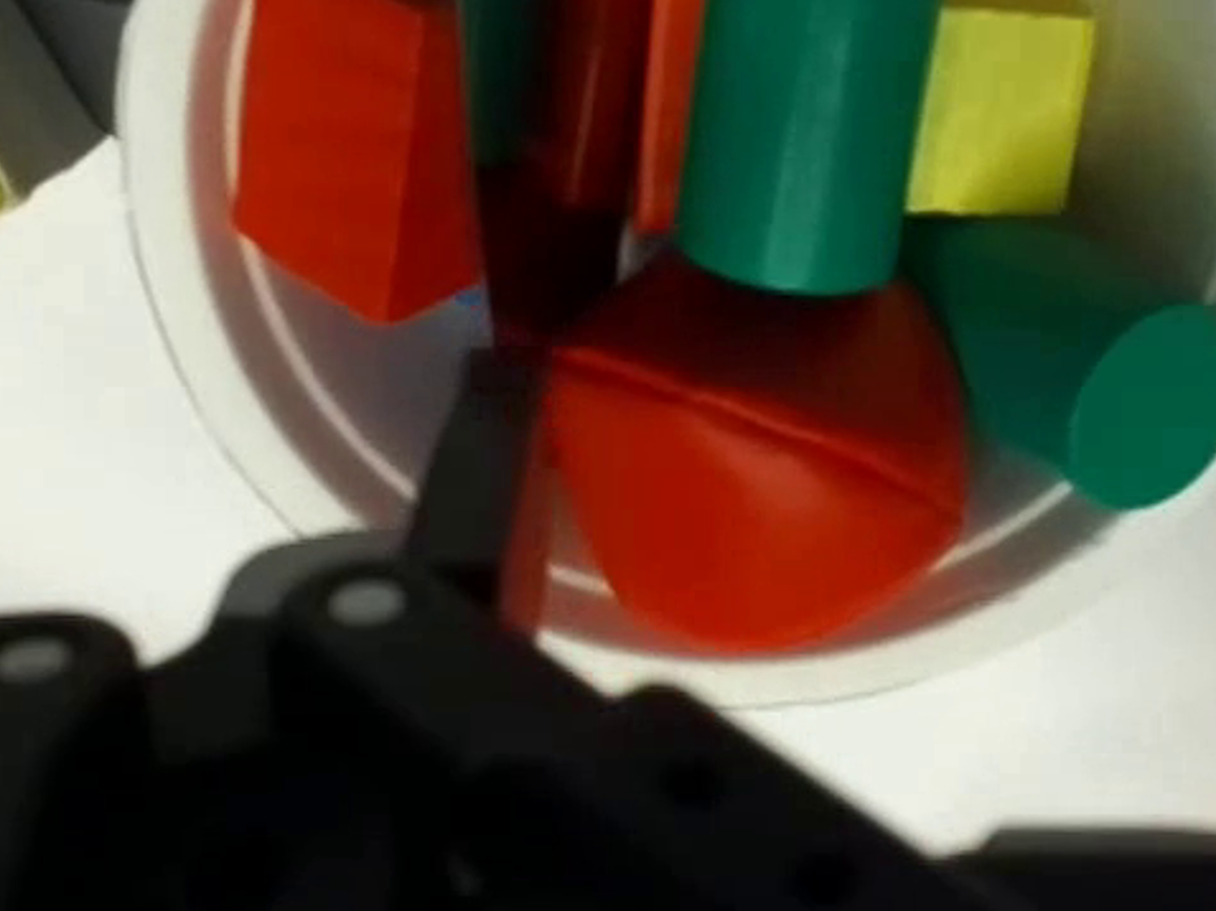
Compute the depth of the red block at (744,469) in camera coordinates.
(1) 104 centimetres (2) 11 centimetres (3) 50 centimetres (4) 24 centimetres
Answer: 4
